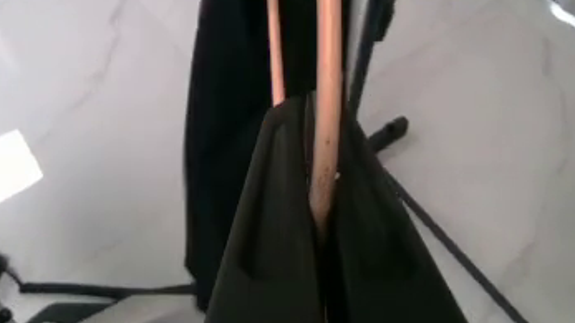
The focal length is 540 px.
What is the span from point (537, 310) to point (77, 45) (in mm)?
1206

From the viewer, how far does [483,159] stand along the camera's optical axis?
1235 mm

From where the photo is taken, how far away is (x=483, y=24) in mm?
1370

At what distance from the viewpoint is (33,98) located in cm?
125.8

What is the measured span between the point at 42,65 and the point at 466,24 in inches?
42.57

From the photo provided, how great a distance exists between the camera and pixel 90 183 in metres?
1.170

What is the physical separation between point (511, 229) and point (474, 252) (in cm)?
9.7

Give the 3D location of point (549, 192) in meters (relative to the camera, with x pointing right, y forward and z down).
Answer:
(0.568, 1.197, 0.067)

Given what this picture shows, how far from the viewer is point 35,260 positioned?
109.7 cm

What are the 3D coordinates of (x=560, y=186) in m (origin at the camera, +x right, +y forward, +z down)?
(0.595, 1.200, 0.053)

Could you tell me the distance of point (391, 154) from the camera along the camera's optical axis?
1.250 metres

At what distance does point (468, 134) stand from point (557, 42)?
346 millimetres

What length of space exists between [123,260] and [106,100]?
1.295 feet

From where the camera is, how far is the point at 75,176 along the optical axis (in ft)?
3.858

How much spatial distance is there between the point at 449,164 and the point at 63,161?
0.875 m

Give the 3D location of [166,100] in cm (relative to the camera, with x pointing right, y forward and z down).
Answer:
(-28.8, 125.2, -14.5)

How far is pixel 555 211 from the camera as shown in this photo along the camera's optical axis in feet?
3.872

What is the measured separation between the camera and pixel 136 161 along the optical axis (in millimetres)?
1190
